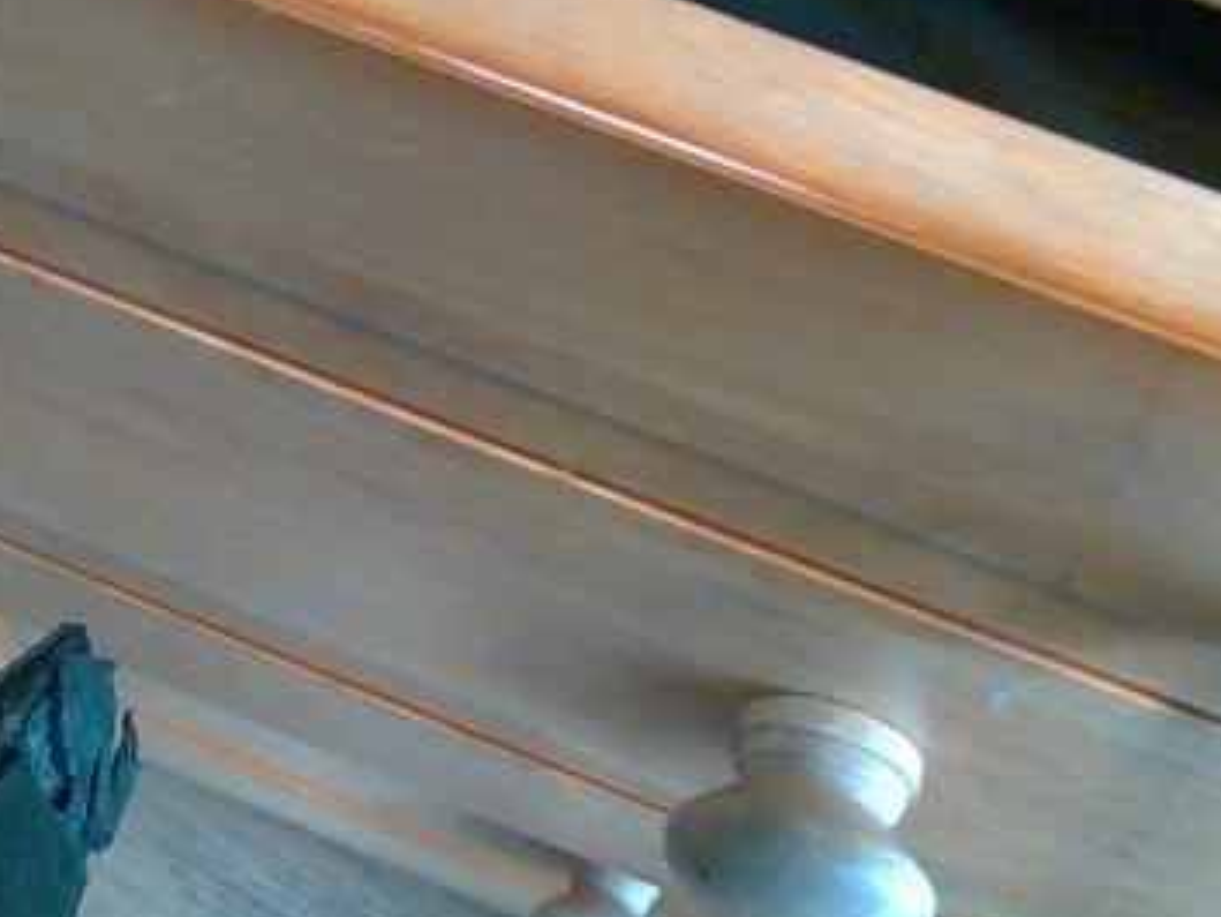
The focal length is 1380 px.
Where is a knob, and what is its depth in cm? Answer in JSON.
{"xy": [786, 852], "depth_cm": 11.4}
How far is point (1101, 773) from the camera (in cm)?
11.5
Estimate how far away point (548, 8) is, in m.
0.086
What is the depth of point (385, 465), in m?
0.116
